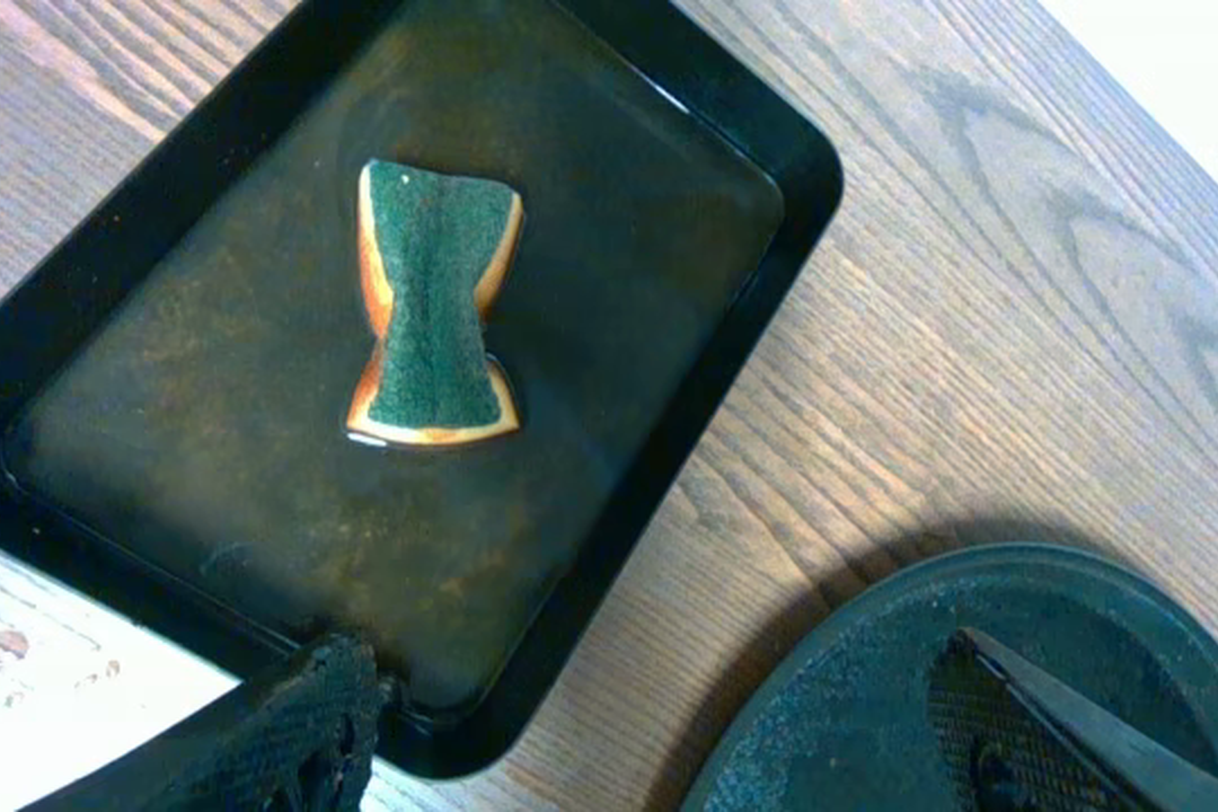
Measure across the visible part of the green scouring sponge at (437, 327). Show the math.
Real span ~ 8.9 cm
Edges: (432, 442), (444, 176)
Apparent span = sqrt((444 - 432)**2 + (442 - 176)**2) = 266 px
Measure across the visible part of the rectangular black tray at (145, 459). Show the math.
Real span ~ 19.1 cm
Edges: (143, 164), (671, 480)
Apparent span = sqrt((671 - 143)**2 + (480 - 164)**2) = 615 px
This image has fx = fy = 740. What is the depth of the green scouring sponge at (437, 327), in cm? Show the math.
Distance from the camera = focal length * real span / apparent span = 740 * 8.9 / 266 = 24.8 cm
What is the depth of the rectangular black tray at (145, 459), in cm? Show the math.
Distance from the camera = focal length * real span / apparent span = 740 * 19.1 / 615 = 23.0 cm
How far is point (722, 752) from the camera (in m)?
0.28
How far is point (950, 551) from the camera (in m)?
0.31
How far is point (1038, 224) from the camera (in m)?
0.38
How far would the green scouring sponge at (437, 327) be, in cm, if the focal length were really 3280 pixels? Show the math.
Distance from the camera = focal length * real span / apparent span = 3280 * 8.9 / 266 = 109.7 cm
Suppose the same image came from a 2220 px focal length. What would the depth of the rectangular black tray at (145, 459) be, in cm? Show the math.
Distance from the camera = focal length * real span / apparent span = 2220 * 19.1 / 615 = 68.9 cm
